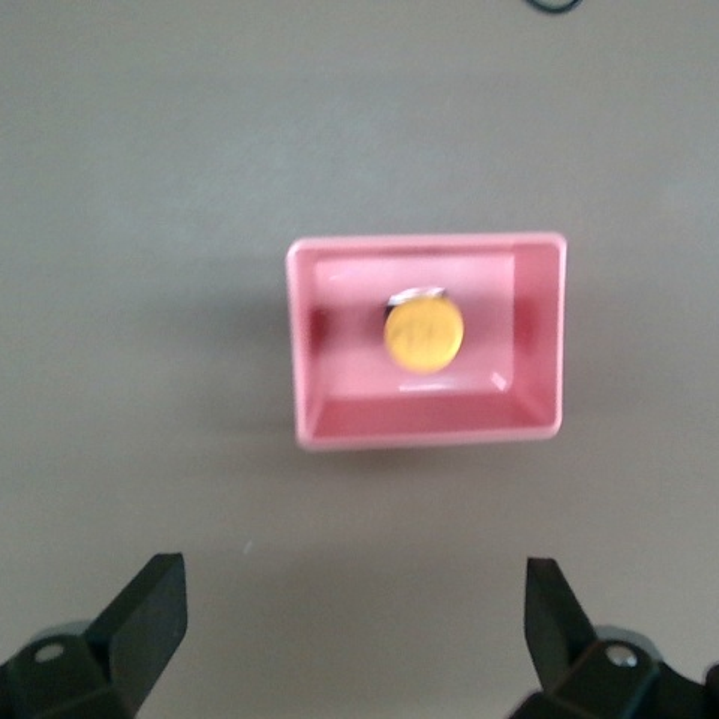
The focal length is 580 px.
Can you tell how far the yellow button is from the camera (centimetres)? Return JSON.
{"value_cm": 29.4}

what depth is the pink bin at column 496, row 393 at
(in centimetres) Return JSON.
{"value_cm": 38.2}

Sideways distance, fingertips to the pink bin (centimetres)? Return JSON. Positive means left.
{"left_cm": -7.7}

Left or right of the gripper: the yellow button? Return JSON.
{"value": "right"}

